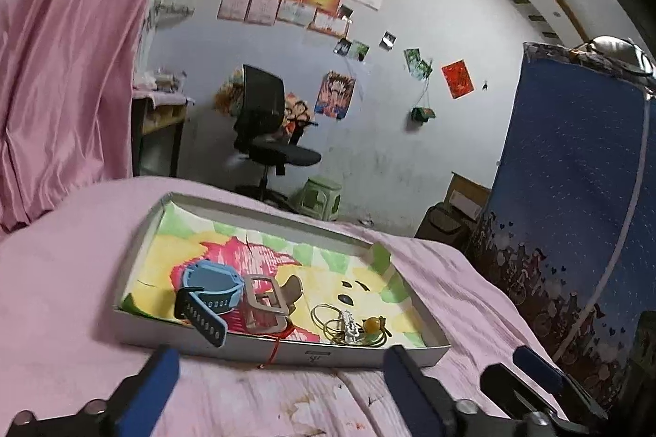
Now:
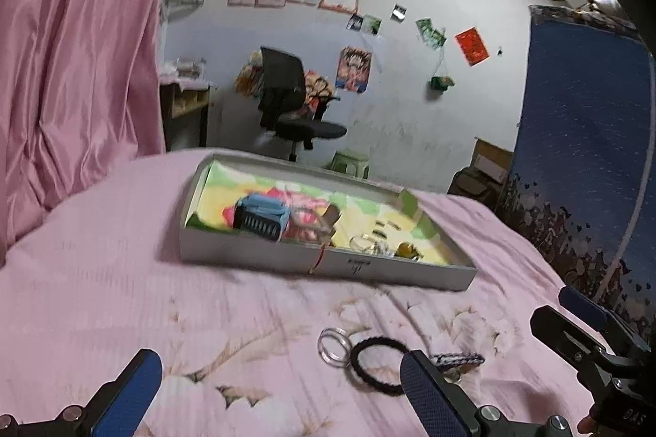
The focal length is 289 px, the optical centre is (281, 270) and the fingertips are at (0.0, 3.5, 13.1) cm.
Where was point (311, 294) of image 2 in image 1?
[261, 391]
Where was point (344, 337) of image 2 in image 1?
out of view
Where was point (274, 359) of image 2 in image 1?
out of view
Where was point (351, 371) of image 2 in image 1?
out of view
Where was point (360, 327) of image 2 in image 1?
[313, 430]
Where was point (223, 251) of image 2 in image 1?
[164, 339]
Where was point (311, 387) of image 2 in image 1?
out of view
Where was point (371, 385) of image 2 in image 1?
out of view
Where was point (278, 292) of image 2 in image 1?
[223, 393]
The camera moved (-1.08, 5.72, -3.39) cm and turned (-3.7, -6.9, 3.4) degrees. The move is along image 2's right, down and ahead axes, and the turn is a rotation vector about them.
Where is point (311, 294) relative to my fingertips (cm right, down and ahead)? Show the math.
Match in image 1: (261, 391)
Lens distortion: too large to triangulate
Depth by eye ≈ 24.2 cm
Right of the camera = (x − centre x) × depth / focal length = (311 − 281) × 24.2 / 289 = 2.5 cm
Down from the camera = (y − centre y) × depth / focal length = (294 − 270) × 24.2 / 289 = 2.0 cm
Offset = (right, down, depth) − fingertips = (2.5, 2.0, 24.2) − (0.0, 3.5, 13.1) = (2.5, -1.5, 11.1) cm
Would the fingertips close on that exact spot? no
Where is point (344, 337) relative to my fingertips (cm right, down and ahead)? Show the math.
Match in image 1: out of view, so can't triangulate
Depth by eye ≈ 20.8 cm
Right of the camera ≈ 4.7 cm
Down from the camera ≈ 5.0 cm
Offset = (right, down, depth) − fingertips = (4.7, 5.0, 20.8) − (0.0, 3.5, 13.1) = (4.7, 1.5, 7.7) cm
Would the fingertips close on that exact spot? no
